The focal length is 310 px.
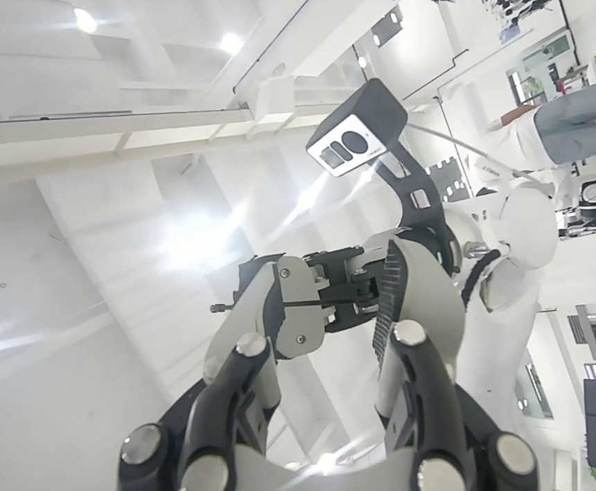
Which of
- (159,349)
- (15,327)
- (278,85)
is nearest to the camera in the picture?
(15,327)

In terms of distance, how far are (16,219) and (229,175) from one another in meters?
2.91

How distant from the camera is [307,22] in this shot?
5159 millimetres

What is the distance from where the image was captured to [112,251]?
4680 mm

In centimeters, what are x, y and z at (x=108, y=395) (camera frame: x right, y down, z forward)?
(-260.3, 211.7, 445.2)

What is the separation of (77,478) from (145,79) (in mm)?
5527

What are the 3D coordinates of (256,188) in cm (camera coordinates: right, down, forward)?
(-73.7, -104.3, 599.3)

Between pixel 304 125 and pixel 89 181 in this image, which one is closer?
pixel 89 181

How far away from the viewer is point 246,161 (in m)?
5.97

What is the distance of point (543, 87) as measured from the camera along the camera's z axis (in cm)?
516.0

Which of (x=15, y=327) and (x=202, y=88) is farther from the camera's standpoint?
(x=202, y=88)

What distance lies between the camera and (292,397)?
5.00 m

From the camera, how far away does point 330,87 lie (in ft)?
21.60

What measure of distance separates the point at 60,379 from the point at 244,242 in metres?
3.21

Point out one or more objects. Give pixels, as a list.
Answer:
- zip tie [223, 307]

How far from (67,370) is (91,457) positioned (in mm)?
1242

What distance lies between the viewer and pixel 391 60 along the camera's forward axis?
671.3cm

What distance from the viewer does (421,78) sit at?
653.6 cm
